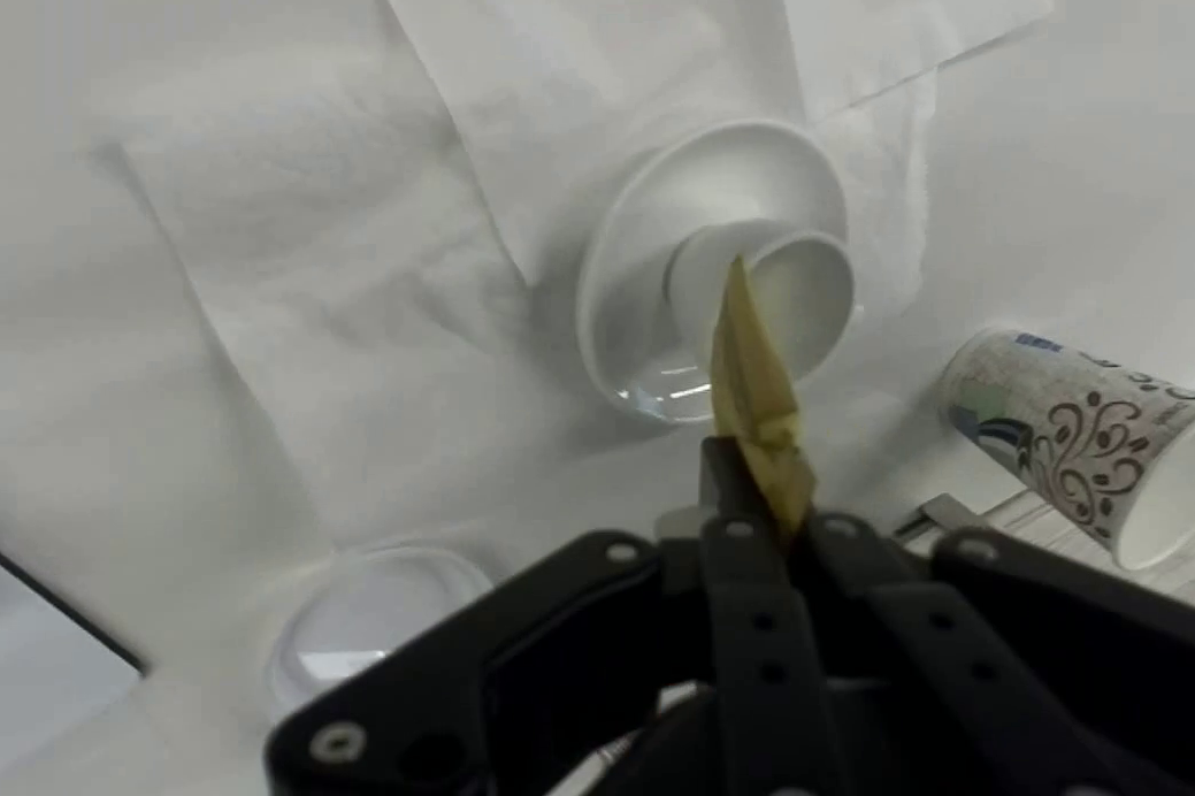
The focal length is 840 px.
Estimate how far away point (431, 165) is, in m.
0.258
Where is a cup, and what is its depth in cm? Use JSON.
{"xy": [1121, 443], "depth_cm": 36.2}
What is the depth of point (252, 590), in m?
0.303
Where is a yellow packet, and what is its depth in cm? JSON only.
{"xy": [753, 400], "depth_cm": 16.0}
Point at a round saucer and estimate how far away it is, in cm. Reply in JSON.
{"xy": [749, 170], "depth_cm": 30.2}
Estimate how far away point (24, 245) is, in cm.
21.9
